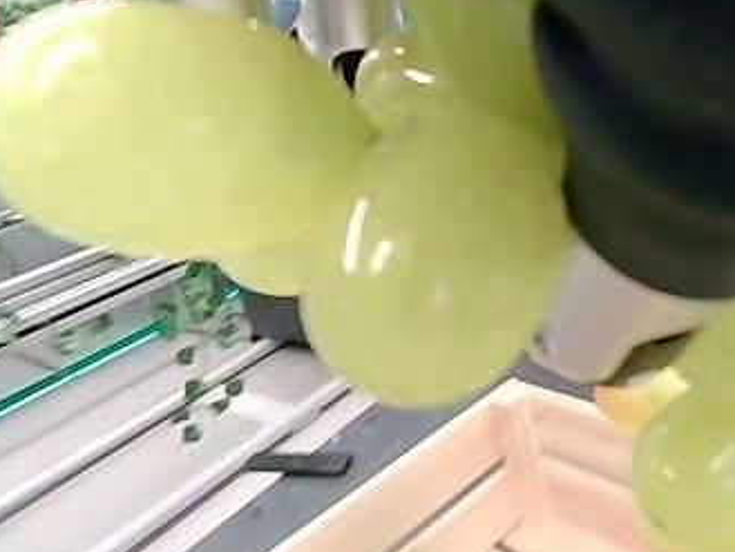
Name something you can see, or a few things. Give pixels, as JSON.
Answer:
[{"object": "green grapes", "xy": [441, 231]}]

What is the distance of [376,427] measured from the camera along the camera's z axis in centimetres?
74.3

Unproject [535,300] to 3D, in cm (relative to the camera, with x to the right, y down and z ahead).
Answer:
(1.9, 0.3, 7.6)

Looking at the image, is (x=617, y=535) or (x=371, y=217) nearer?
(x=371, y=217)

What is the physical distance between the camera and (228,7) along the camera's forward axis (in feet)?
0.382

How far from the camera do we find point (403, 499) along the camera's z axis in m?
0.514

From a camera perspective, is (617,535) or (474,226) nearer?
(474,226)

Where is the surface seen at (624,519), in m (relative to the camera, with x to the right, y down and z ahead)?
(0.203, 0.193, 0.527)

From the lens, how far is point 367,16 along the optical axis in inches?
5.08

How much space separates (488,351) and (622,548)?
53.7 centimetres

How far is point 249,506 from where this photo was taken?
67.7 cm

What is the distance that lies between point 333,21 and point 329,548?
416mm

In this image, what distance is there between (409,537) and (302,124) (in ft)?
1.612

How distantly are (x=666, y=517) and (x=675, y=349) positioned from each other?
3.3cm

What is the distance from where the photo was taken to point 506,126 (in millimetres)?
76

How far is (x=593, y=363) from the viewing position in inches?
3.29

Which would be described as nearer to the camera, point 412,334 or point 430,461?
point 412,334

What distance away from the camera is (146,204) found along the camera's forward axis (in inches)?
2.87
